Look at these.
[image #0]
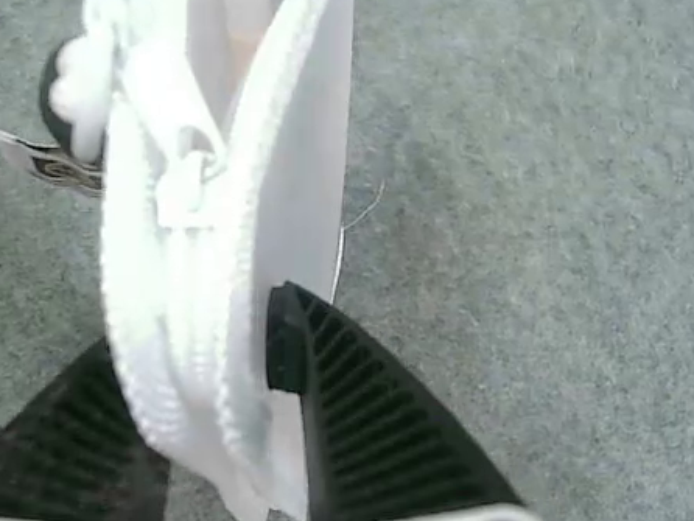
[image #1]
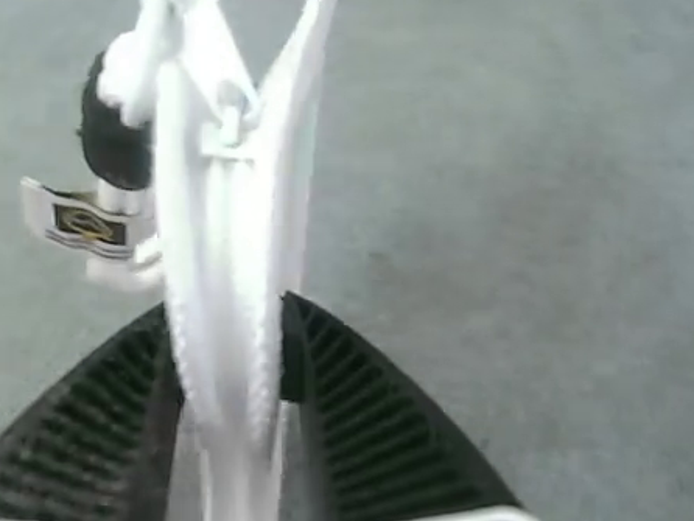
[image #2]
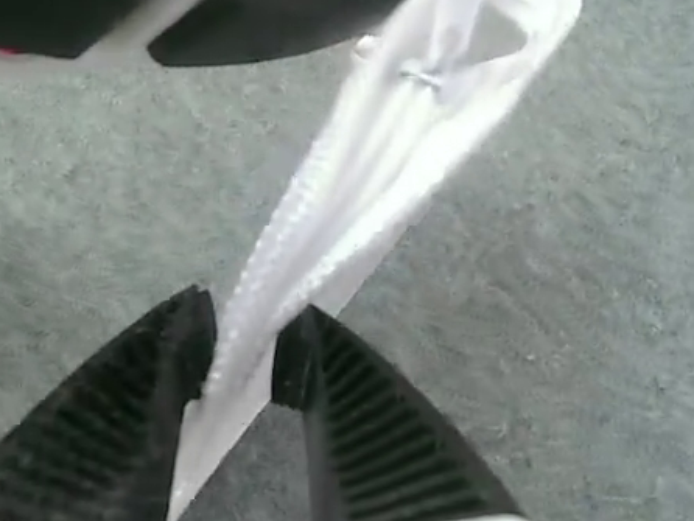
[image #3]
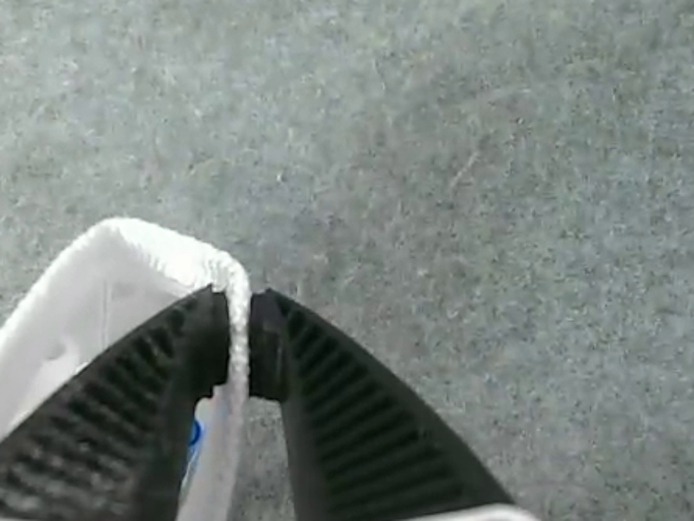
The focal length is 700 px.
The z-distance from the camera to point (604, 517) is 28.2 centimetres.
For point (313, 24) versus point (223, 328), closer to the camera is point (223, 328).
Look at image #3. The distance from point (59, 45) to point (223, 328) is 20.7 centimetres.
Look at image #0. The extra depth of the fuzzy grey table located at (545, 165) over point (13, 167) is 6.1 centimetres.
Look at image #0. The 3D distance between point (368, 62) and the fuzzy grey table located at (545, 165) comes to 9.5 centimetres.
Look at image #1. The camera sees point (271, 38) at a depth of 39.3 centimetres.
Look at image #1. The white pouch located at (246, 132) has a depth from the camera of 13.1 centimetres.
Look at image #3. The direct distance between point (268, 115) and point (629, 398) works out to 17.5 centimetres.
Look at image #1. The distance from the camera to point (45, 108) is 37.0 centimetres.
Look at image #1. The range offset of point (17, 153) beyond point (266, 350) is 23.5 centimetres.
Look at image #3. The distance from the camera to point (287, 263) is 28.2 centimetres.
